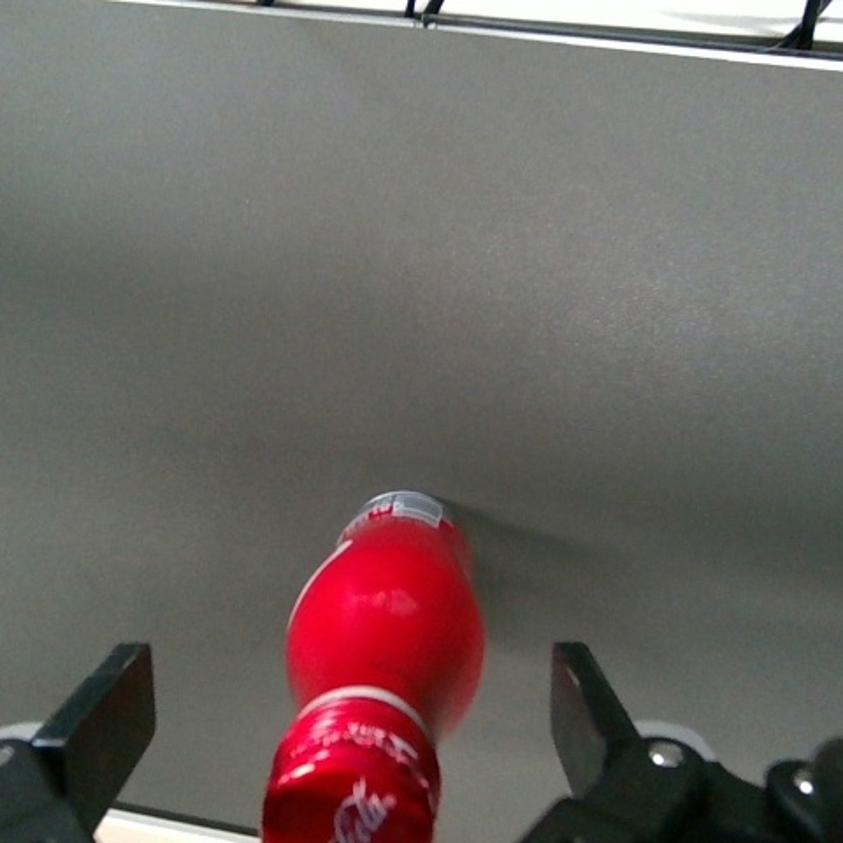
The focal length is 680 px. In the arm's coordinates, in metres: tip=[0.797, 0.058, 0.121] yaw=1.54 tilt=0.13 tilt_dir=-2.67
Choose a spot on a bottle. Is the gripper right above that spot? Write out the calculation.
Bottle: at (385, 636)
Where the gripper would land: (344, 654)
Offset right in the image: about 0.011 m
Offset up in the image: about 0.010 m
Image right, in the arm's axes = (cos(yaw), sin(yaw)) = (cos(1.54), sin(1.54)) = (0.031, 1.000)
Image up, in the arm's axes = (-sin(yaw), cos(yaw)) = (-1.000, 0.031)
Move = offset right * image right + offset up * image up = 0.011 * (0.031, 1.000) + 0.010 * (-1.000, 0.031) = (-0.010, 0.011) m
New position = tip + move = (0.797, 0.058) + (-0.010, 0.011) = (0.787, 0.069) m
Distance to move = sqrt((-0.010)^2 + 0.011^2) = 0.015 m
Lined up (within 0.02 m)? 0.015 < 0.02, so yes
